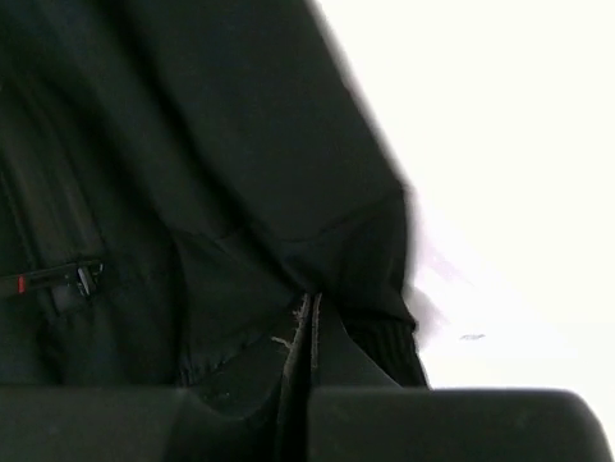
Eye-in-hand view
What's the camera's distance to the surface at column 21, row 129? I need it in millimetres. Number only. 147
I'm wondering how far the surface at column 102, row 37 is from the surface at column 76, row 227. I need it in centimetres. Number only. 6
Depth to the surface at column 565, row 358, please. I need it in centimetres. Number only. 16
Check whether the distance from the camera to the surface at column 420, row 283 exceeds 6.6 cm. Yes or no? Yes
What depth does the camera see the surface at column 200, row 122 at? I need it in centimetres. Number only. 14
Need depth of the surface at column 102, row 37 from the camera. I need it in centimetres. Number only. 13
